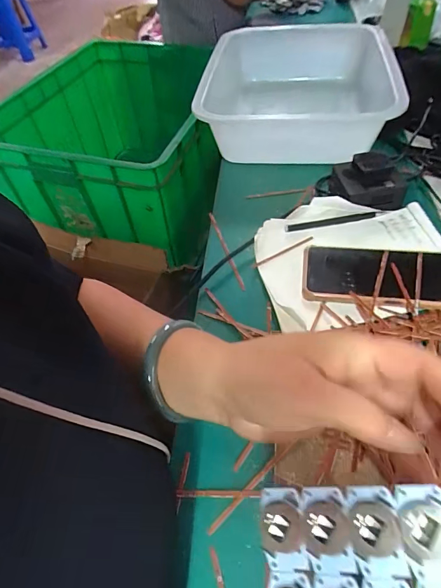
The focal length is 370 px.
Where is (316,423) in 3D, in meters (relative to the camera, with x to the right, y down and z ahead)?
(0.048, 0.064, 0.183)

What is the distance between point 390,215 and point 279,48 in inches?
18.30

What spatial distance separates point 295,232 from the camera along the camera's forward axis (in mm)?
464

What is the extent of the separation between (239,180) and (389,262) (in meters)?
0.287

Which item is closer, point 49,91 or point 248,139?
point 248,139

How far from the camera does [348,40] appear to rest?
0.677 m

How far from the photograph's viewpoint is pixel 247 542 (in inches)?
10.69

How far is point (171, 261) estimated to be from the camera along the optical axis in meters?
0.836

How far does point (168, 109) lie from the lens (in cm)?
123.1

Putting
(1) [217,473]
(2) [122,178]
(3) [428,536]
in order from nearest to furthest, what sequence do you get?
(3) [428,536] → (1) [217,473] → (2) [122,178]

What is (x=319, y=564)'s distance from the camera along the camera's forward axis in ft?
0.469

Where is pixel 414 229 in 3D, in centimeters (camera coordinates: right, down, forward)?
(23.9, -7.9, 45.3)

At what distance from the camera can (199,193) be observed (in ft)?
3.517

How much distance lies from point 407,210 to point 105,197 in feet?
1.873

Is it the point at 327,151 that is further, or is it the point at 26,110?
the point at 26,110

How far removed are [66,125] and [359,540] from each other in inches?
46.96

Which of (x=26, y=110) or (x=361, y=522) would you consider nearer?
(x=361, y=522)

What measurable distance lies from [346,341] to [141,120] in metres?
1.319

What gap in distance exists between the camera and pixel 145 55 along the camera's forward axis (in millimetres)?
1108

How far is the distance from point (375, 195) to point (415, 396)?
324mm

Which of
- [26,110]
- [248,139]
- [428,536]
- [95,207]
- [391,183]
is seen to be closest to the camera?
[428,536]

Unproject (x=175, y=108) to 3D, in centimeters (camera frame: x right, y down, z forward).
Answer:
(-15.0, -61.4, 121.7)

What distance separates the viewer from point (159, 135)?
1.302 metres
